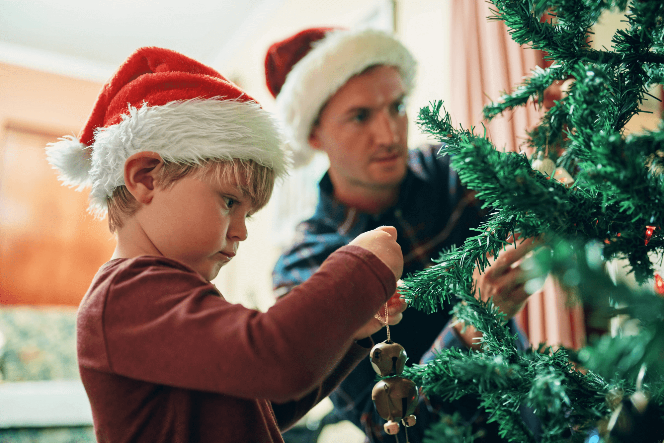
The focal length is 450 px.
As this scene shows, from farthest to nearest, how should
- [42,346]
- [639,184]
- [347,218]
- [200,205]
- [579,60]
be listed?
[42,346]
[347,218]
[200,205]
[579,60]
[639,184]

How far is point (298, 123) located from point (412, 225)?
495 millimetres

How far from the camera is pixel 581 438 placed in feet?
1.23

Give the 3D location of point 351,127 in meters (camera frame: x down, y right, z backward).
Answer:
(-0.25, 0.05, -1.19)

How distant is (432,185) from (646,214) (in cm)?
79

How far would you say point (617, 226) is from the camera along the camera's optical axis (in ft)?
1.34

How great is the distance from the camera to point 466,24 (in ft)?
4.66

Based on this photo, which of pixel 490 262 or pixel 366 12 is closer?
pixel 490 262

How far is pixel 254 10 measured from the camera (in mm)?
3275

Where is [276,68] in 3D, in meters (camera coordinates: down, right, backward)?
(-0.50, -0.18, -1.48)

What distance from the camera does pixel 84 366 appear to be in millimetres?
503

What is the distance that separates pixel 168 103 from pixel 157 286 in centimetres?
26

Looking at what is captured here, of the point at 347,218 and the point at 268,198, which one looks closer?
the point at 268,198

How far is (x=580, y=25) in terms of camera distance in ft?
1.40

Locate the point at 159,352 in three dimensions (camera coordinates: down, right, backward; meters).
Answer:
(0.13, -0.17, -0.44)

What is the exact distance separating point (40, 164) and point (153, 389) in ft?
13.1

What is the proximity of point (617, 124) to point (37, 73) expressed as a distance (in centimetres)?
458

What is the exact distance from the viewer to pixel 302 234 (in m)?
1.21

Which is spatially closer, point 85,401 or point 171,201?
point 171,201

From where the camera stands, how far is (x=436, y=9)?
5.58 feet

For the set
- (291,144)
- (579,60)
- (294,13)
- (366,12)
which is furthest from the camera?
(294,13)

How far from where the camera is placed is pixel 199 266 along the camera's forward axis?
597 mm

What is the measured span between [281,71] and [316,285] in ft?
3.86
